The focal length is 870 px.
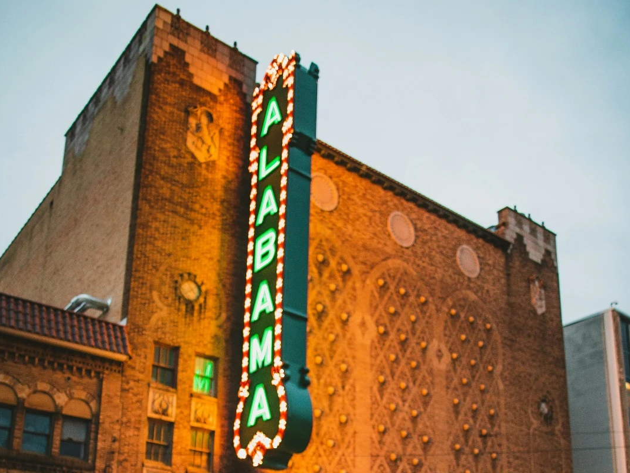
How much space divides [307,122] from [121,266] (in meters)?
7.04

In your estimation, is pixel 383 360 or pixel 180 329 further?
pixel 383 360

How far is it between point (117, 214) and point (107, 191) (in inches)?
71.7

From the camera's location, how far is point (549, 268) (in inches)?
1543

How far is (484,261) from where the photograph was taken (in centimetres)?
3606

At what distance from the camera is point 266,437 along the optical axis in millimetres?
22625

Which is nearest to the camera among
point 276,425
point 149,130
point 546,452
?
point 276,425

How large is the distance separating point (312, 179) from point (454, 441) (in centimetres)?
1059

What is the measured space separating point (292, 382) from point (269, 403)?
0.82 metres

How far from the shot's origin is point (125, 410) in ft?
75.3

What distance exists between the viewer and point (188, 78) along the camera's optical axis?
92.5 feet

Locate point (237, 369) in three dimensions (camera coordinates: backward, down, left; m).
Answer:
(-25.73, 3.93, 2.29)

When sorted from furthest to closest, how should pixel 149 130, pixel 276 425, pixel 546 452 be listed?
pixel 546 452 → pixel 149 130 → pixel 276 425

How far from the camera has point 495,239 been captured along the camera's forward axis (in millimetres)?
36971

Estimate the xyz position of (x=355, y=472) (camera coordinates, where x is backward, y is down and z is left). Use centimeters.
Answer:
(-2731, 738, -126)

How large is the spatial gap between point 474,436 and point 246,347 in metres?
11.5

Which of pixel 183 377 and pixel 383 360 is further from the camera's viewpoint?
pixel 383 360

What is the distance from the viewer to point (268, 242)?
25234 mm

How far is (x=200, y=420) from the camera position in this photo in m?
24.2

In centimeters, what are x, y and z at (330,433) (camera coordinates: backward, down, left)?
(-2714, 614, -48)

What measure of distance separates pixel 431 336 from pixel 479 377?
114 inches

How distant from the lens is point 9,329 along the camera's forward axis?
21.2 m

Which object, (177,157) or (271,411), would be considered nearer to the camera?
(271,411)
